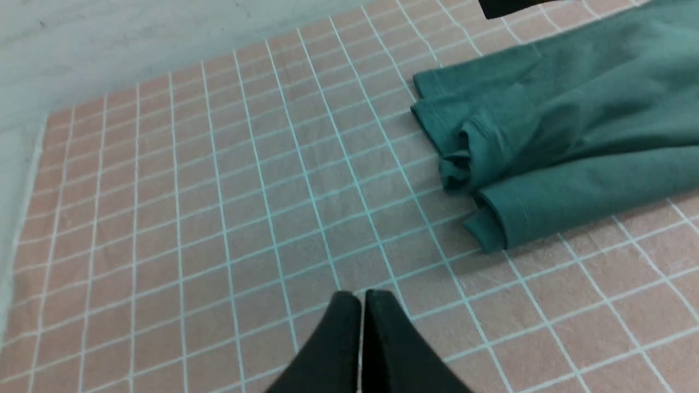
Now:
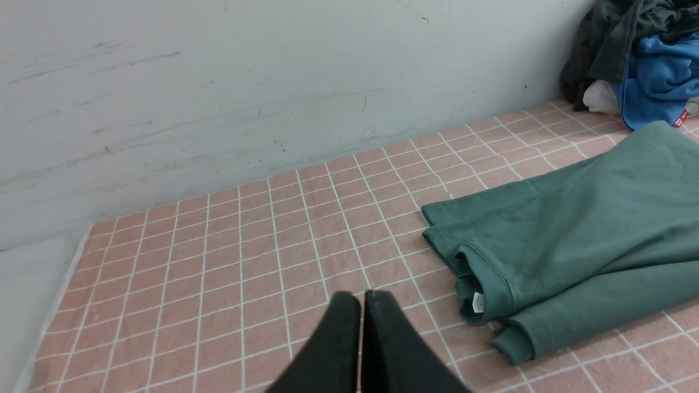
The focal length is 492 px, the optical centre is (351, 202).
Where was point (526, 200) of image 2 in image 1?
[526, 70]
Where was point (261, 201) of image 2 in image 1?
[230, 79]
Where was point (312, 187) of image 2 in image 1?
[285, 60]
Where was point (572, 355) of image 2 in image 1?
[567, 248]
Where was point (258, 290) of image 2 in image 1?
[236, 188]
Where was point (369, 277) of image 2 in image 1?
[355, 169]
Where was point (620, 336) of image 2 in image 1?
[619, 226]
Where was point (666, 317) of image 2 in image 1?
[670, 205]
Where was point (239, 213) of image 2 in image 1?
[206, 95]
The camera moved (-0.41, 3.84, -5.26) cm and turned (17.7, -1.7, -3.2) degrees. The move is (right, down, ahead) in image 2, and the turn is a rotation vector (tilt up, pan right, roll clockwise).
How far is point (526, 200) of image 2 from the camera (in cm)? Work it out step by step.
Same point in image 1: (526, 70)
Lens distortion: small
With the camera's turn undone = (526, 70) rotated by (-17.7, 1.7, 3.2) degrees = (540, 235)
Disparity in y = 235 - 200 = 35 px
Pixels from centre = 235 - 202 = 33 px
Depth = (focal length · move down - pixels from centre · move ahead) / disparity = (492 · 3.84 - 33 · (-5.26)) / 35 = (1889.28 - (-173.58)) / 35 = 2062.86 / 35 = 58.9 cm
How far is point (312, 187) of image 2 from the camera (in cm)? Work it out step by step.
Same point in image 1: (285, 60)
Lens distortion: small
With the camera's turn undone = (285, 60) rotated by (-17.7, 1.7, 3.2) degrees = (306, 213)
Disparity in y = 213 - 187 = 26 px
Pixels from centre = 213 - 202 = 11 px
Depth = (focal length · move down - pixels from centre · move ahead) / disparity = (492 · 3.84 - 11 · (-5.26)) / 26 = (1889.28 - (-57.86)) / 26 = 1947.14 / 26 = 74.9 cm
